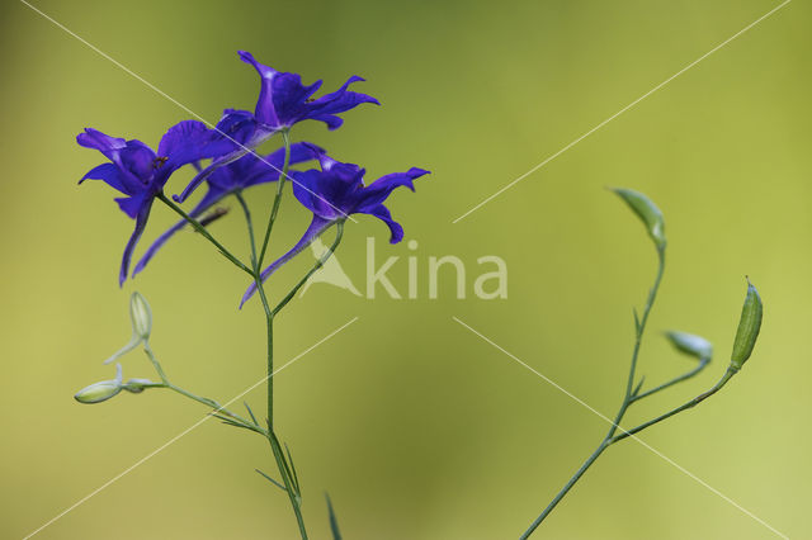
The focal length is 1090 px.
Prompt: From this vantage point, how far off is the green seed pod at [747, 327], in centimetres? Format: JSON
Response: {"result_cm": 16.8}

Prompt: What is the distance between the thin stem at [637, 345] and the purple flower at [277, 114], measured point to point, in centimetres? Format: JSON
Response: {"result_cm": 7.3}

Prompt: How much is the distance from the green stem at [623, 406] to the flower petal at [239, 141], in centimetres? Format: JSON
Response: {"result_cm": 7.9}

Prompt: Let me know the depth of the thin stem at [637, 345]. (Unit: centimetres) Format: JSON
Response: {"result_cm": 16.5}

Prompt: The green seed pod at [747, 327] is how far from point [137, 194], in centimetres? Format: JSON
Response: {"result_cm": 10.4}

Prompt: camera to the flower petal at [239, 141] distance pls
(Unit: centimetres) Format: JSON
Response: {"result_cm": 18.9}

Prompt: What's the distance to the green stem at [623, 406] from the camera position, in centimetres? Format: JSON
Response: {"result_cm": 16.8}

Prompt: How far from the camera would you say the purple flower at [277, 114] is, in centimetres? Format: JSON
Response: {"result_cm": 18.9}

